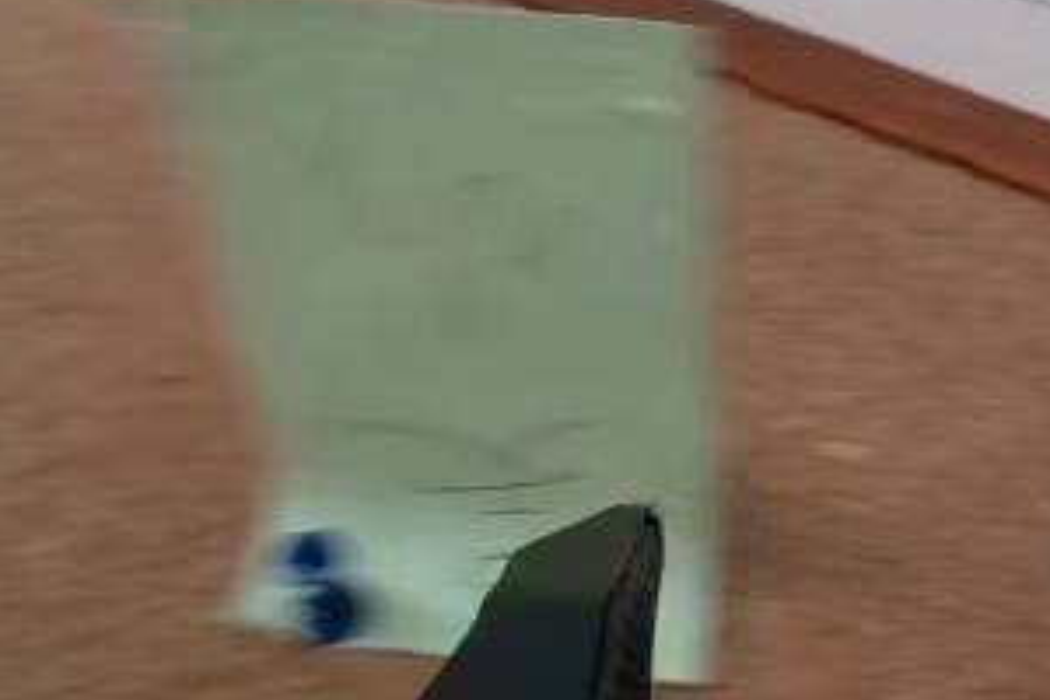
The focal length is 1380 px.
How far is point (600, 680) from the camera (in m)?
0.074
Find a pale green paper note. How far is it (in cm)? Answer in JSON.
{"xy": [456, 215], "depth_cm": 13.0}
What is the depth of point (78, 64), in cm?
20.9
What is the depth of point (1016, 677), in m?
0.149
